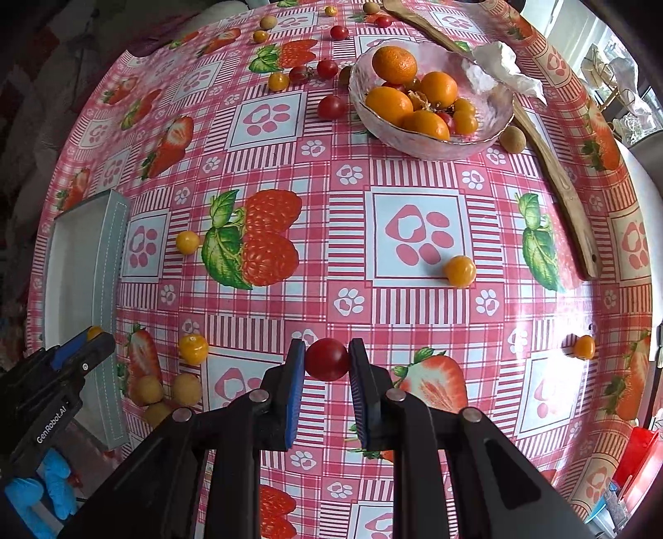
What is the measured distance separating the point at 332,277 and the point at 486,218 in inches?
4.82

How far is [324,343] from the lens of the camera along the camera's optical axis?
0.116 metres

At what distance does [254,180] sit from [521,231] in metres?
0.216

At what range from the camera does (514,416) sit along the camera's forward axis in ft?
0.441

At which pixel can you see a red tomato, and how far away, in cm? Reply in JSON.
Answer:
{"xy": [327, 359], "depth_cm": 11.1}

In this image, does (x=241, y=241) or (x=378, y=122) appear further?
(x=241, y=241)

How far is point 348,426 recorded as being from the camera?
0.514 ft

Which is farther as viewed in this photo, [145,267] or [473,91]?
[145,267]

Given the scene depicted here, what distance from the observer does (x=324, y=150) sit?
0.604 ft

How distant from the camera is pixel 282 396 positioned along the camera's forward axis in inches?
2.96

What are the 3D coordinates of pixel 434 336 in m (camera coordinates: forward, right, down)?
(0.154, 0.072, 0.035)

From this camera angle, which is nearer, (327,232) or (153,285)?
(327,232)

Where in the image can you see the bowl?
[431, 137]

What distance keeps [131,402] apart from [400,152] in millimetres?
349

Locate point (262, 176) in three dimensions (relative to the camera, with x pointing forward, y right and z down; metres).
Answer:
(0.191, -0.051, -0.087)

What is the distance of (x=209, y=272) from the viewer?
188 millimetres

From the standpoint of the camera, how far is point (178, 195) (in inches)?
8.09

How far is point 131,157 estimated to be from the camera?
23.5 cm

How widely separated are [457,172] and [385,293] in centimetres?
11.1
